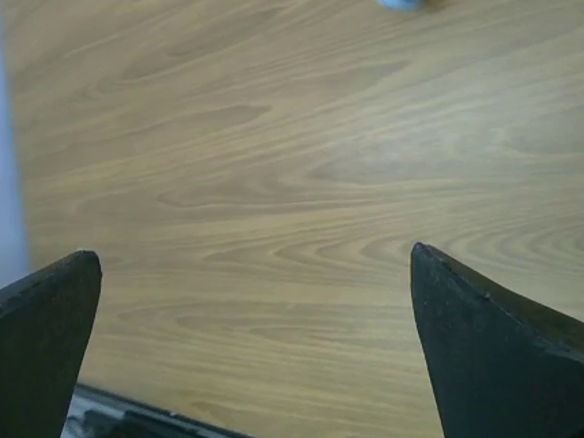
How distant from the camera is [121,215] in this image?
0.637 meters

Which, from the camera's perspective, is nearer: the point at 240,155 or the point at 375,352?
the point at 375,352

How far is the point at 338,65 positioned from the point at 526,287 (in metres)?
0.211

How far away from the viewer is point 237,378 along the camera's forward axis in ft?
1.779

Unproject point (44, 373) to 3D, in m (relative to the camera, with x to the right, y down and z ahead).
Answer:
(-0.052, 0.032, 0.112)

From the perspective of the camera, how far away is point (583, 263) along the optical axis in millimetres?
330

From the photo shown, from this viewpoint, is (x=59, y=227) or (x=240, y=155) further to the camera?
(x=59, y=227)

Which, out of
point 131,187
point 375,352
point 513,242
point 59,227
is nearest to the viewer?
point 513,242

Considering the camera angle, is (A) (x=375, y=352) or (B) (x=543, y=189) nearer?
(B) (x=543, y=189)

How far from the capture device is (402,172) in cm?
39.7

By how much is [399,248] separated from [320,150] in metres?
0.102

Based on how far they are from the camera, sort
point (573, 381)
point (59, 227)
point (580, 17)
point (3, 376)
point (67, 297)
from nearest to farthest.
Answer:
point (573, 381) < point (3, 376) < point (67, 297) < point (580, 17) < point (59, 227)

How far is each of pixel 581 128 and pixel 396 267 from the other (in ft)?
0.519

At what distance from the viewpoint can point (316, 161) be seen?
1.461 ft

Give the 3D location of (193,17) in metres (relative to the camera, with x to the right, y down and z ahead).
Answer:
(-0.096, -0.199, 0.516)

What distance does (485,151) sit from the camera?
14.04 inches

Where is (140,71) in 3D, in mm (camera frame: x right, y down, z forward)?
(-167, -163, 580)

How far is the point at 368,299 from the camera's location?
431mm

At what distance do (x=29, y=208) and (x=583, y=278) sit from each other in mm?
736

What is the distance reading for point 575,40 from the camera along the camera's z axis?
1.031 feet

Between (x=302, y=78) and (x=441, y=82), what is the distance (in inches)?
4.78

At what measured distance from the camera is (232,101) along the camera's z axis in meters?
0.497

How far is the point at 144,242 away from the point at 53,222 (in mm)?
216
